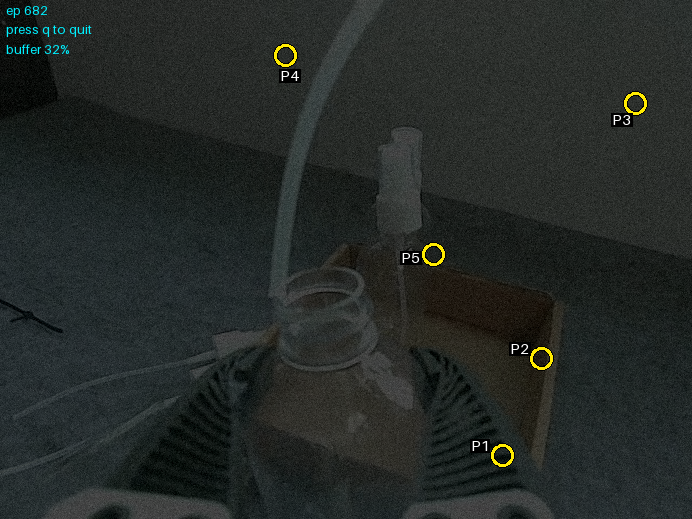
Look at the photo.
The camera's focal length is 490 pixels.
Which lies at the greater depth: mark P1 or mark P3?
mark P3
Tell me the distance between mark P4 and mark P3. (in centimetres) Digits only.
33
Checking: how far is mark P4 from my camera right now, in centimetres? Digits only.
51
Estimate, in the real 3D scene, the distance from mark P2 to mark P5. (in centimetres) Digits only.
15
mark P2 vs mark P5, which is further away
mark P5
